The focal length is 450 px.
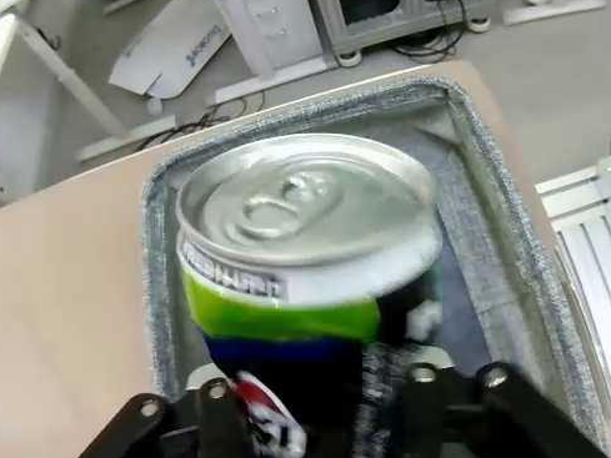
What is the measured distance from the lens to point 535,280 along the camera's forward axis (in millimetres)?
224

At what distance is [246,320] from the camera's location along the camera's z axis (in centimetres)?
11.4

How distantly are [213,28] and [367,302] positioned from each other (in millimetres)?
1857

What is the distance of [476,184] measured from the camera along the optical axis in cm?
30.7

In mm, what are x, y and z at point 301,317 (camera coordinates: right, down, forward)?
(-1, 22, 111)

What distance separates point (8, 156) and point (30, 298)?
145.1 cm

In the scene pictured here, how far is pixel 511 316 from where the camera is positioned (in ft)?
0.903

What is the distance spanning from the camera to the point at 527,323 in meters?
0.267

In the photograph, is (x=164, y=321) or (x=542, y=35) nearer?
(x=164, y=321)

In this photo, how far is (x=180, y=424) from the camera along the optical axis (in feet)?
0.339

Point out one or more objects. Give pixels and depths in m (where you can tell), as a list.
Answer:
- Can basket (505, 242)
- black can (303, 266): 0.107 m

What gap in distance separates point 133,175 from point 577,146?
4.091 feet

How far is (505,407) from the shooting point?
93 mm

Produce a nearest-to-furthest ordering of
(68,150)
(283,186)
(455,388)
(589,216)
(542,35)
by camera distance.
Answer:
(455,388)
(283,186)
(589,216)
(542,35)
(68,150)

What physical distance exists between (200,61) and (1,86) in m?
0.841

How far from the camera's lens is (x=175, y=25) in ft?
5.870

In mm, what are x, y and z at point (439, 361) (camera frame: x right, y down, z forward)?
(35, 35, 114)

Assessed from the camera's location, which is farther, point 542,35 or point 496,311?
point 542,35
